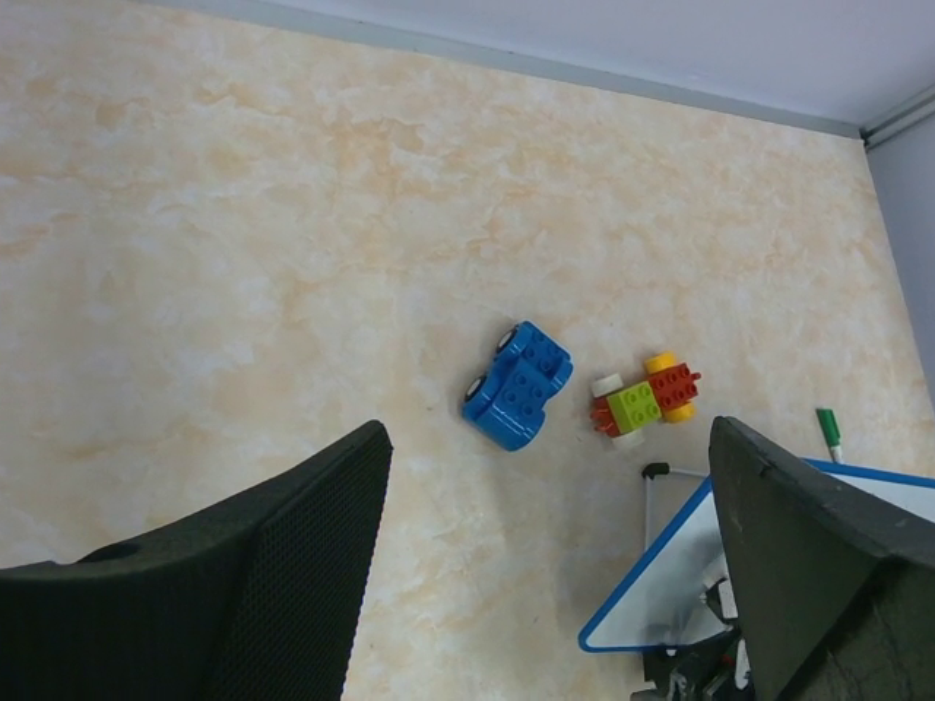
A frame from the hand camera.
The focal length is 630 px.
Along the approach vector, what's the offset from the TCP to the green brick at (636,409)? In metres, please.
0.209 m
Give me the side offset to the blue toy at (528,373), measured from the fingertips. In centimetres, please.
1.7 cm left
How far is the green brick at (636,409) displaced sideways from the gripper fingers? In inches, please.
2.7 in right
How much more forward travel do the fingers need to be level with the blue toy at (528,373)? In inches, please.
8.4 in
